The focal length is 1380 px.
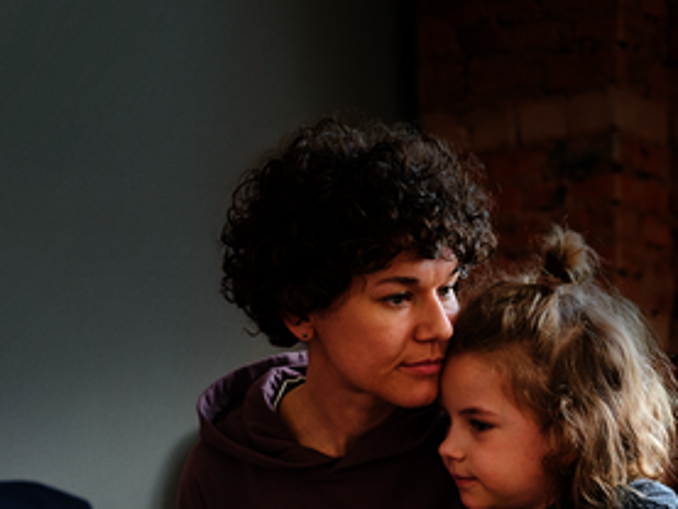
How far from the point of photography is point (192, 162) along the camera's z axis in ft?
11.3

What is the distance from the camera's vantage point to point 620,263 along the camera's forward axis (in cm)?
372

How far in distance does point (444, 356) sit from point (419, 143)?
0.91ft

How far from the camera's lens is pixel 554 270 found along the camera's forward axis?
161 centimetres

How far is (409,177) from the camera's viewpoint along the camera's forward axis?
1.61 m

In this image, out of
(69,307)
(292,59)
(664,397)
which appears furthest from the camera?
(292,59)

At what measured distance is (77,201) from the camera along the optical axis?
3.15m

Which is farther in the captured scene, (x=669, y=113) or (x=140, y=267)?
(x=669, y=113)

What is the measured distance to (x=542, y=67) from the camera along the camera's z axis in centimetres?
385

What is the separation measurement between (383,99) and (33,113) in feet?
4.17

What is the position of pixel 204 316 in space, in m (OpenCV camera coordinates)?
(-0.34, 0.16, 3.45)

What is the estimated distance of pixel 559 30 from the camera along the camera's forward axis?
385 centimetres

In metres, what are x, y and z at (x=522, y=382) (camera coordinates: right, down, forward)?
(0.19, 0.14, 1.46)

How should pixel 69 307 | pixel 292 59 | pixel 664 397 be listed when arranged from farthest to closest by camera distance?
pixel 292 59 → pixel 69 307 → pixel 664 397

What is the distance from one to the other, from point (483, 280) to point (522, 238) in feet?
7.11

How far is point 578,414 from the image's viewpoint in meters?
1.41

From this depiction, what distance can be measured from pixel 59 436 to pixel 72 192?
1.84 feet

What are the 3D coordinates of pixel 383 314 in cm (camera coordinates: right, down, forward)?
(5, 7, 158)

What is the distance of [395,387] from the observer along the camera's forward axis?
156 cm

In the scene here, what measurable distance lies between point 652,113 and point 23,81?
1747mm

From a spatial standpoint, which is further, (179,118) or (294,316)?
(179,118)

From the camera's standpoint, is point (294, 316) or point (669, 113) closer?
point (294, 316)

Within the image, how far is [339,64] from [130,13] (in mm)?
775
